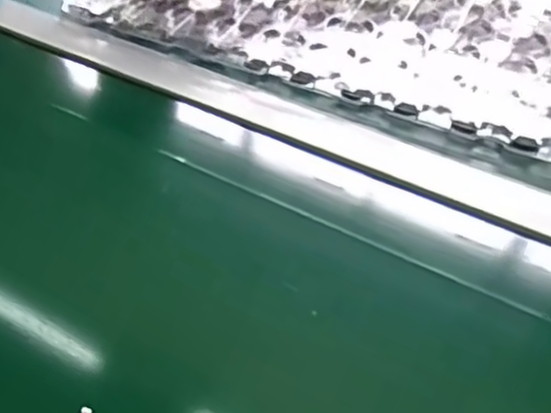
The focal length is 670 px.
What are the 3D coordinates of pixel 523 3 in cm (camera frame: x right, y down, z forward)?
(21.3, -18.0, 65.1)

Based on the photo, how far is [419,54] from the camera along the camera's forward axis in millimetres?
578

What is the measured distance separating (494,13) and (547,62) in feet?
0.256

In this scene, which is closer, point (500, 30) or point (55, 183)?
point (500, 30)

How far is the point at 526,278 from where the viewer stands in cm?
66.6

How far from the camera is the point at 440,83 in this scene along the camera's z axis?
0.553 metres

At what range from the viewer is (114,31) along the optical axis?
1.926 feet

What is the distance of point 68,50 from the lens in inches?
24.00

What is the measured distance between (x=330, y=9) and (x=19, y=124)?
3.741 ft

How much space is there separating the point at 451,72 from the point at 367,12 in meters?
0.106

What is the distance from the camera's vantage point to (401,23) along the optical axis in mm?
611

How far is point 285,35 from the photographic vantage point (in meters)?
0.594

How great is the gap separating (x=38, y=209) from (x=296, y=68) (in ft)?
3.996

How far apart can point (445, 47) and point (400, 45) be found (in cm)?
3.7

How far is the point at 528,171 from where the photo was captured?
52.8cm

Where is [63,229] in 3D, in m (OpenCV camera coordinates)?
(-0.551, 0.060, 1.662)

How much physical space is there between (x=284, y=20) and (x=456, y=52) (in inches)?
5.71

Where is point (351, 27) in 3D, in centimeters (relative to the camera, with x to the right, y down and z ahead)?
(6.1, -15.4, 60.3)

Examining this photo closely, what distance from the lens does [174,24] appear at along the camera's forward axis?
0.590m

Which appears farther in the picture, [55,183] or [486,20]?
[55,183]
